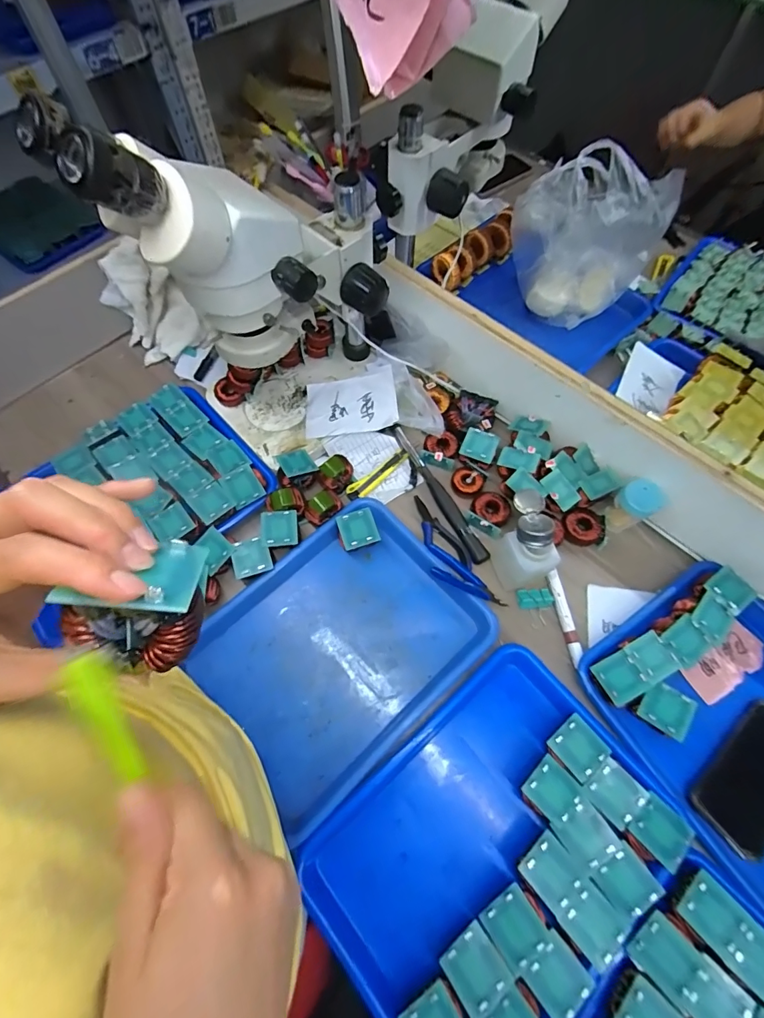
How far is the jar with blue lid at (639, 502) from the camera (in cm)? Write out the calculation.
Opposite edges: (605, 522), (664, 492)
True span across the view ~ 8.7 cm
Span in the image = sqrt((664 - 605)**2 + (522 - 492)**2) = 66 px
Focal length ~ 440 px
Depth = focal length * true span / span in the image = 440 * 8.7 / 66 = 58.0 cm
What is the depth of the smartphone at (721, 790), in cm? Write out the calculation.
Opposite edges: (753, 705), (752, 860)
True span across the view ~ 16.6 cm
Span in the image = sqrt((753 - 752)**2 + (860 - 705)**2) = 155 px
Depth = focal length * true span / span in the image = 440 * 16.6 / 155 = 47.1 cm
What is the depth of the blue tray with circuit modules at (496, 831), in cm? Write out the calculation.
Opposite edges: (624, 753), (371, 1011)
True span across the view ~ 34.9 cm
Span in the image = sqrt((624 - 371)**2 + (1011 - 753)**2) = 361 px
Depth = focal length * true span / span in the image = 440 * 34.9 / 361 = 42.5 cm
